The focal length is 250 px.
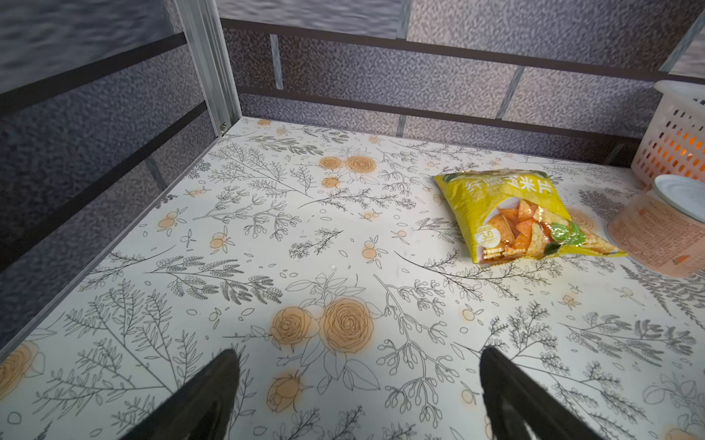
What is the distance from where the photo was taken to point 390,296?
0.203 metres

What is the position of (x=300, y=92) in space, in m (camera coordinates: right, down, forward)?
(-0.091, -0.194, 0.405)

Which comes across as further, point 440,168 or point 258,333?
point 440,168

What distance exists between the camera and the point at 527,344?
7.30 inches

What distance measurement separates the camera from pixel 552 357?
0.180 metres

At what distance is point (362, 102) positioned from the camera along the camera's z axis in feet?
1.328

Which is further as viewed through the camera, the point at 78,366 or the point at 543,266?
the point at 543,266

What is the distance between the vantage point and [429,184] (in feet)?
1.022

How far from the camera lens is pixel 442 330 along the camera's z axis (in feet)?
0.616

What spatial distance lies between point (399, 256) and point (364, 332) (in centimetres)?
7.6

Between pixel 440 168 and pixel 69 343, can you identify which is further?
pixel 440 168

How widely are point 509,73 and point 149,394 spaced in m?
0.500

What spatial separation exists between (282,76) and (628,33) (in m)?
0.471

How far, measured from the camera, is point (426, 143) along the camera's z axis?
38.5 centimetres

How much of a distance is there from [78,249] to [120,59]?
18.4 centimetres

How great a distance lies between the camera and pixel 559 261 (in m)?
0.244

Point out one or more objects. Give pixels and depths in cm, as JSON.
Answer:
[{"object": "yellow snack bag", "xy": [512, 217], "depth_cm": 21.9}]

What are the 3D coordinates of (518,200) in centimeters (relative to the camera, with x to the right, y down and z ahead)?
(14.7, -1.5, 22.5)
